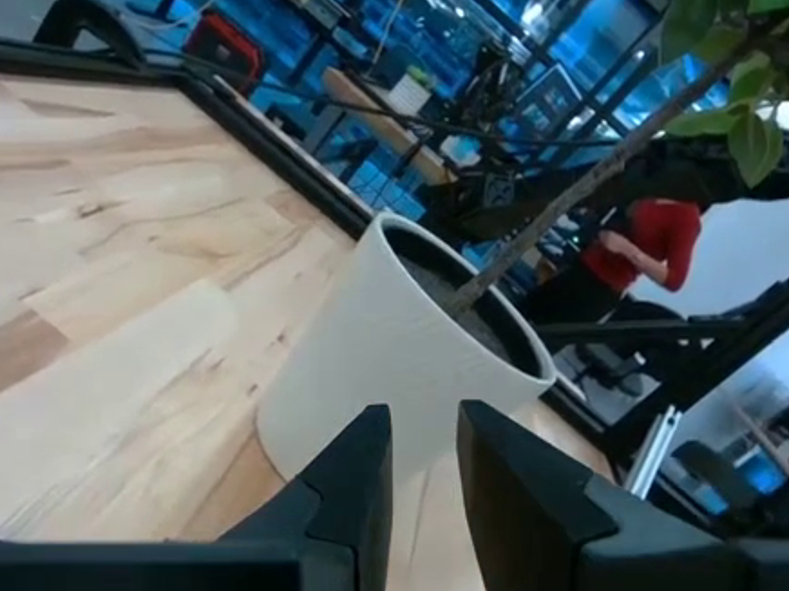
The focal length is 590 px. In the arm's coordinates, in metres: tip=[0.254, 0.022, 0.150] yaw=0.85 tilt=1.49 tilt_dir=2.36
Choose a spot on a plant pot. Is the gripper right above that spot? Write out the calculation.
Plant pot: pixel (393, 364)
Where the gripper would land: below the image
Gap right in the image ≈ 0.047 m
Gap up in the image ≈ 0.154 m
Image right, in the arm's axes = (cos(yaw), sin(yaw)) = (cos(0.85), sin(0.85)) = (0.660, 0.751)
Image up, in the arm's axes = (-sin(yaw), cos(yaw)) = (-0.751, 0.660)
Move = gap right · image right + gap up · image up = 0.047 · (0.660, 0.751) + 0.154 · (-0.751, 0.660) = (-0.085, 0.137) m
Target = tip + move = (0.254, 0.022) + (-0.085, 0.137) = (0.169, 0.159) m
Length of the move = √((-0.085)² + 0.137²) = 0.161 m
Lined up (within 0.02 m)? 0.161 ≥ 0.02, so no
